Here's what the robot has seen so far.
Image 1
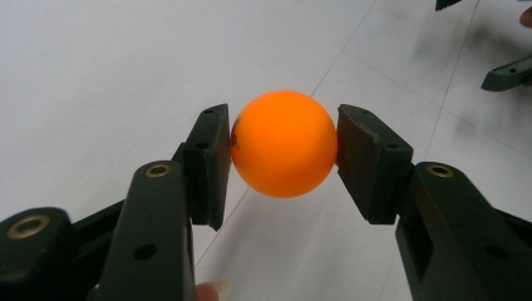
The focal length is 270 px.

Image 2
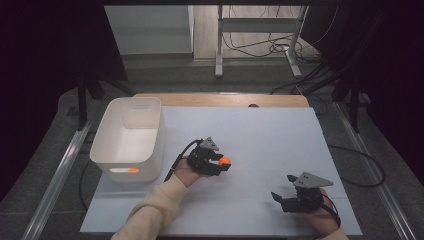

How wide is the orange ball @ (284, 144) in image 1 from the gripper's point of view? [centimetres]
Around 4.3 cm.
